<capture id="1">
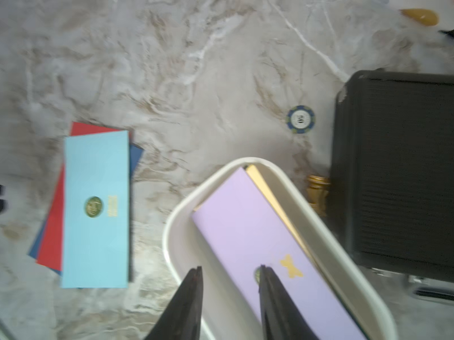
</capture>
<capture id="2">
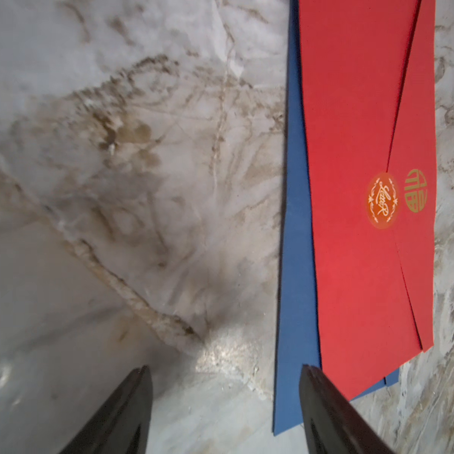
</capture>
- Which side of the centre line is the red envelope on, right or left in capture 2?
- Right.
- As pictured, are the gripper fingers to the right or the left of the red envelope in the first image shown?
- Right.
